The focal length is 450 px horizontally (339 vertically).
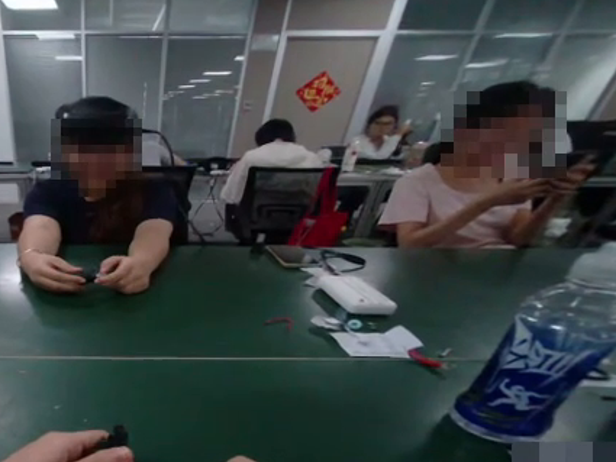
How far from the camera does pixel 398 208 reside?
165.5cm

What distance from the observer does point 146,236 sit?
3.050 feet

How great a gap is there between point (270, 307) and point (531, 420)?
0.375m

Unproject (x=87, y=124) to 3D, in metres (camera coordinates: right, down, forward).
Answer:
(-0.455, -0.325, 0.995)

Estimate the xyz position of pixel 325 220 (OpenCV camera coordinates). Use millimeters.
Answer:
(68, -63, 2474)

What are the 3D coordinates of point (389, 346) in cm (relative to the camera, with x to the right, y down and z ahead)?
(10.9, 20.4, 67.9)

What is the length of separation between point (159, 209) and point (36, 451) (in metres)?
0.926

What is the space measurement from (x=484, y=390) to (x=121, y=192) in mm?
882

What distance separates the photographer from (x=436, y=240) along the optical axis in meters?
1.642

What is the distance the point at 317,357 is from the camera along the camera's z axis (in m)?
0.612

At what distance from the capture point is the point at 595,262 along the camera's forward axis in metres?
0.461

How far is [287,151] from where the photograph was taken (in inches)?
98.50

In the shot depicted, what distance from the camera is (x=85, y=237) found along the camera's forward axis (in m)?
1.011

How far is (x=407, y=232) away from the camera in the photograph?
166.0 centimetres

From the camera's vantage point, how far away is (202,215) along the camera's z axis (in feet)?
11.022
